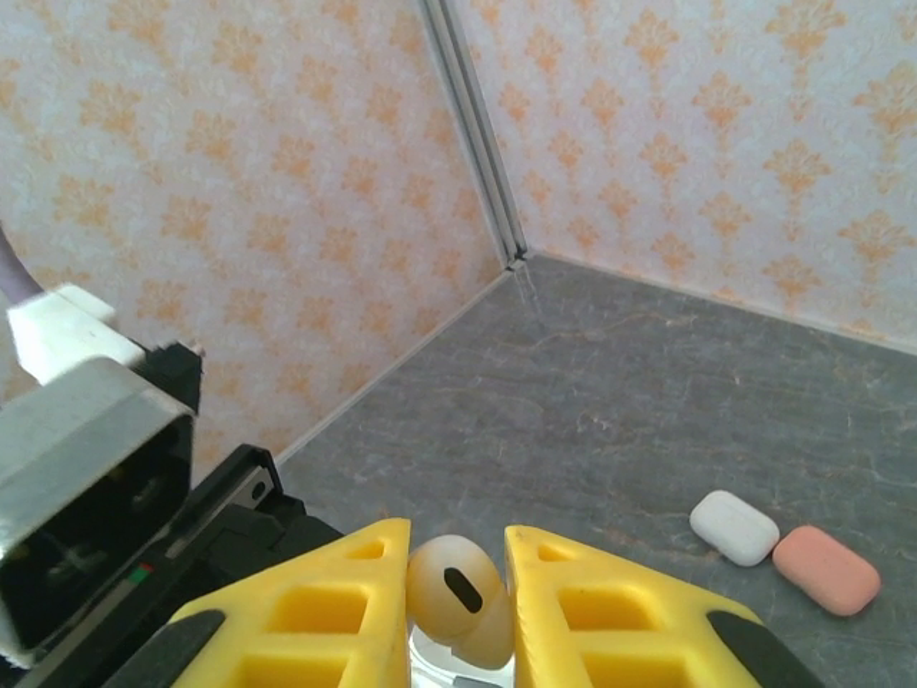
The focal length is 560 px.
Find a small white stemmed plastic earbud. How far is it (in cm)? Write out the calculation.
Position in the image: (456, 588)
Opposite edges: (460, 536), (460, 658)
Size in pixels = 658 - 536 = 122 px
Actual size ≈ 2.0 cm
Distance = focal length × actual size / size in pixels = 560 × 2.0 / 122 = 9.2 cm
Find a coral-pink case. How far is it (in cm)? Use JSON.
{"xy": [826, 571], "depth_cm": 38.2}
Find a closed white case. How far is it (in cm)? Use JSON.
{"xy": [734, 528], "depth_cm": 42.6}
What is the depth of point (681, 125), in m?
0.582
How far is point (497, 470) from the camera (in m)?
0.567
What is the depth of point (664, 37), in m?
0.539
